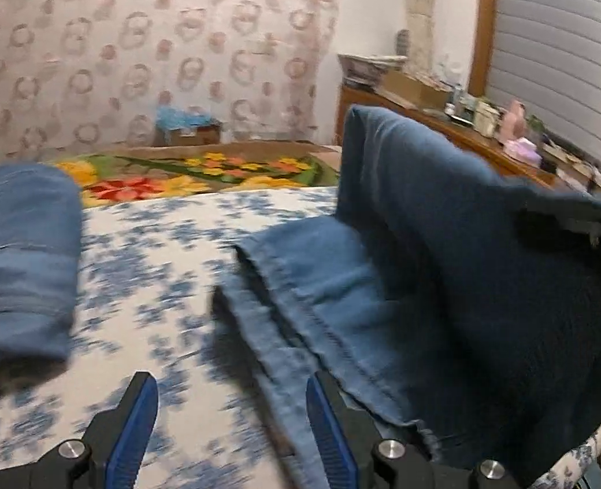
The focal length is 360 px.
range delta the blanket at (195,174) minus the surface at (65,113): -37.7 centimetres
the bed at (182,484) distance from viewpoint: 15.0 centimetres
